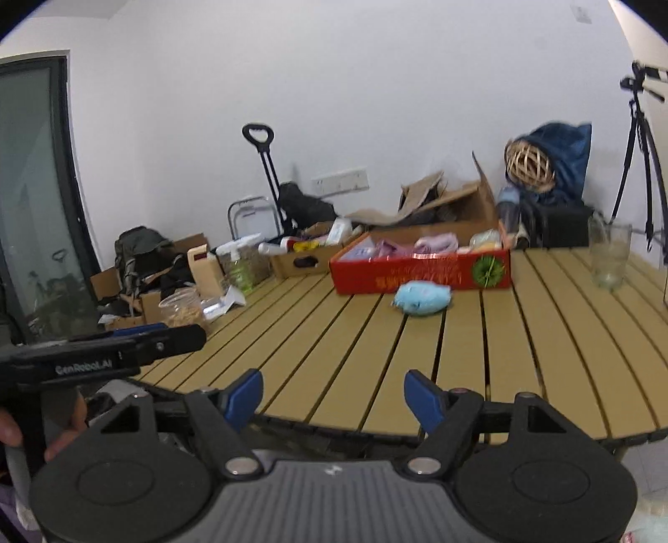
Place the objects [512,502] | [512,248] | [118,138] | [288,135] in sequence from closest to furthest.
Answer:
1. [512,502]
2. [512,248]
3. [288,135]
4. [118,138]

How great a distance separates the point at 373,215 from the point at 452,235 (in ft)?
1.033

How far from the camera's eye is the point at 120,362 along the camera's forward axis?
0.132 m

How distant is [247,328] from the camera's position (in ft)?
1.858

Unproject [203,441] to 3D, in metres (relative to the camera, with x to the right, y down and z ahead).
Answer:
(-0.032, 0.034, 0.065)

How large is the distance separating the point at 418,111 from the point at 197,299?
1.059m

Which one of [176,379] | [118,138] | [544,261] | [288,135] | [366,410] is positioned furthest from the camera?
[118,138]

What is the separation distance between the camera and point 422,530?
3.8 centimetres

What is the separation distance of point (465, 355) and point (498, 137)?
1042 mm

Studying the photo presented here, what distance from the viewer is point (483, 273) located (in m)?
0.463

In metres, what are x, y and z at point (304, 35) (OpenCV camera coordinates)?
(-0.133, -1.193, 1.004)

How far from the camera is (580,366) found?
25.3cm

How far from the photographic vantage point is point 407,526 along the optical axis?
4.0cm

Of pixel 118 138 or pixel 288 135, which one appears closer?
pixel 288 135

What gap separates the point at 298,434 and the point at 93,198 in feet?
6.672

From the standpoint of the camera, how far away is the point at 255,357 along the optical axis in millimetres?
458

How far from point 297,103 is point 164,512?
1.469 meters

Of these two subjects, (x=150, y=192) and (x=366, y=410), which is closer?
(x=366, y=410)

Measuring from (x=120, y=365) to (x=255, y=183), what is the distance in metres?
1.444

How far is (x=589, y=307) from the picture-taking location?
1.110 feet

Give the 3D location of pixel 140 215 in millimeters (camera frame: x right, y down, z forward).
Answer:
(-1299, -581, 1730)

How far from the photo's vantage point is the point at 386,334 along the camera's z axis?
0.432 meters
